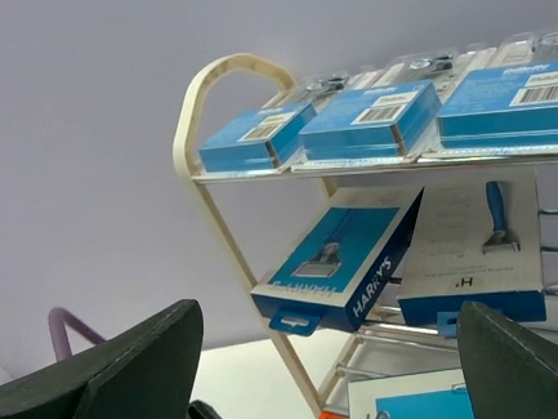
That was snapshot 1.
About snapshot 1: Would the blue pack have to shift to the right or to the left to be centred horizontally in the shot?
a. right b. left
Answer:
b
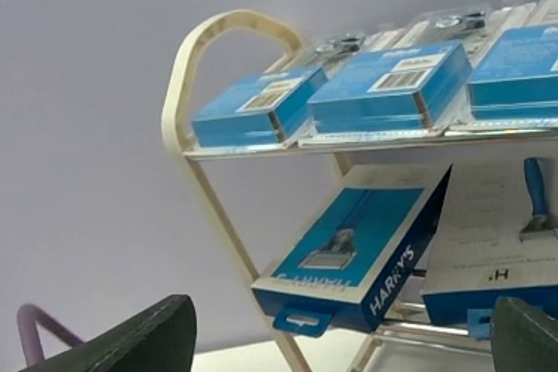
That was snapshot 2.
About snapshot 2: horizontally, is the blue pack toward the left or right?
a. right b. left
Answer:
a
